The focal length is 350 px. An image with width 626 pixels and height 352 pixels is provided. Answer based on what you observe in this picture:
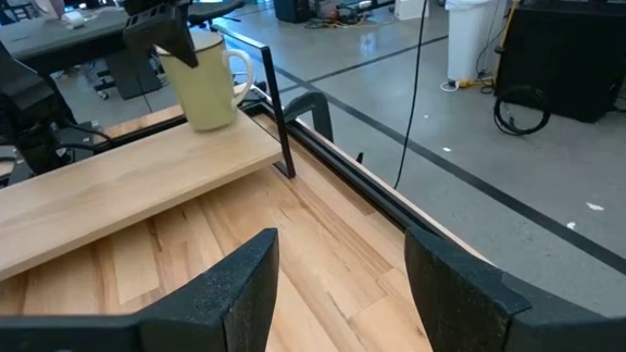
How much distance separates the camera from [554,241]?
133.2 centimetres

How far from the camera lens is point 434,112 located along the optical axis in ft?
7.50

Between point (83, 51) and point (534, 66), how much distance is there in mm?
2192

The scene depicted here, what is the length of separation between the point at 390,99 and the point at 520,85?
2.672 feet

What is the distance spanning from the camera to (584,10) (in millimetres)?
1828

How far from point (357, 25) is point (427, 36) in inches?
39.45

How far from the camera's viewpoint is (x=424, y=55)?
317.7 centimetres

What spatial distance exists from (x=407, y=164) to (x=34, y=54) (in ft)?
5.14

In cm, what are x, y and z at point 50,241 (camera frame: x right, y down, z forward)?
(-28.7, 7.2, 38.1)

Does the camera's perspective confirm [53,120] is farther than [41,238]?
Yes

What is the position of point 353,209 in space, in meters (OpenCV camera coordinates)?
(0.050, 0.040, 0.431)

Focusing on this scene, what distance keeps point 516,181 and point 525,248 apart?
42.5cm

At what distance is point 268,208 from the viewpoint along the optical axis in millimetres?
453

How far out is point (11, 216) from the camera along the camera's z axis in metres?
0.43

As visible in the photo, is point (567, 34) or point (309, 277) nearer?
point (309, 277)

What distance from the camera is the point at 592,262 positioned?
4.063 ft

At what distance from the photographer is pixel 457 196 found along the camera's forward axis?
1.60 metres

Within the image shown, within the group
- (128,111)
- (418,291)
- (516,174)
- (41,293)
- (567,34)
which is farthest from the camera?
(128,111)

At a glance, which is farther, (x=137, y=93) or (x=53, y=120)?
(x=137, y=93)

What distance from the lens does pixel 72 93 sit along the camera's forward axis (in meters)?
3.39

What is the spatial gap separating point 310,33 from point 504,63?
266.6 centimetres

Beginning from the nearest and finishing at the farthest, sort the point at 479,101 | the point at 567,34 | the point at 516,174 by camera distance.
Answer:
1. the point at 516,174
2. the point at 567,34
3. the point at 479,101

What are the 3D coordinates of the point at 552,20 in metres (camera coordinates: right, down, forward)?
(1.277, -0.830, 1.869)
